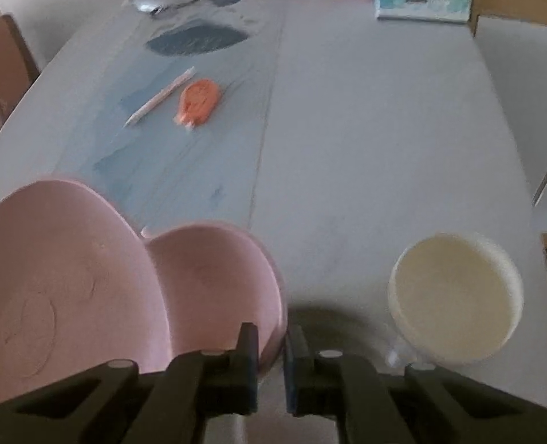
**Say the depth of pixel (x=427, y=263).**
13.8 inches

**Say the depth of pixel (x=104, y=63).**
27.1 inches

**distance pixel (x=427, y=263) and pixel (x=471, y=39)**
18.3 inches

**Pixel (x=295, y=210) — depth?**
17.7 inches

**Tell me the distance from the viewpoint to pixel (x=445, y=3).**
23.6 inches

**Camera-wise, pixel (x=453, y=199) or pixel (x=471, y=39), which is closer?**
Pixel (x=453, y=199)

